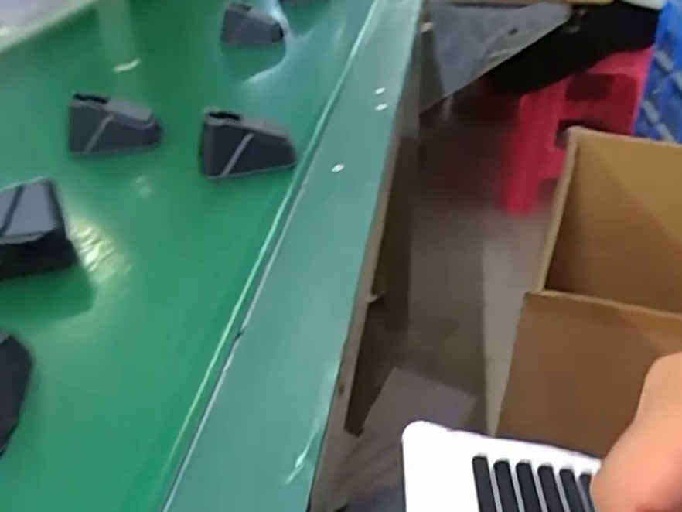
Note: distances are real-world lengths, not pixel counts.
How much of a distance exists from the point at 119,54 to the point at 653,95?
892mm

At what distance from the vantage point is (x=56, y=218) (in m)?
0.353

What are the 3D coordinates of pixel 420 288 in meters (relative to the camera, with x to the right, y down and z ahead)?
(0.190, 0.079, 1.482)

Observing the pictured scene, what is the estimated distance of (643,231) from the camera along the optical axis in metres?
0.764

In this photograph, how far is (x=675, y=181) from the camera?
29.27 inches

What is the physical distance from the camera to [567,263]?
0.810m

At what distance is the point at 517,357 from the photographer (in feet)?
2.067

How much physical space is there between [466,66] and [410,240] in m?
0.619

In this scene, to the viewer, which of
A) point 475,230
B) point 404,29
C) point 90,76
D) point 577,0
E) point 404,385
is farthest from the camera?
point 475,230

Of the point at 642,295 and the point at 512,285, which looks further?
the point at 512,285

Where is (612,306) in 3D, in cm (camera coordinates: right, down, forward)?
(24.2, 4.5, 55.1)

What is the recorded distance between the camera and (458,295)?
1.495 meters

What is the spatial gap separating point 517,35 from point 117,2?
2.067ft

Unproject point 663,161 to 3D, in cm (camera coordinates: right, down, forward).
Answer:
(38.6, -11.3, 73.8)

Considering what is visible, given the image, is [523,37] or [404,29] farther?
[523,37]

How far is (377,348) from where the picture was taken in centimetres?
122.0

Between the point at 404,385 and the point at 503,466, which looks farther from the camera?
the point at 404,385

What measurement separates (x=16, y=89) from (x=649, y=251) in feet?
2.869

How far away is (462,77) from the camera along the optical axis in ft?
2.964

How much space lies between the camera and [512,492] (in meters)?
0.230

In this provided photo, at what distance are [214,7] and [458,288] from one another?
82.4cm

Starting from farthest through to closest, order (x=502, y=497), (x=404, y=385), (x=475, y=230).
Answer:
(x=475, y=230) > (x=404, y=385) > (x=502, y=497)

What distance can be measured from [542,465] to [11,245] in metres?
0.294
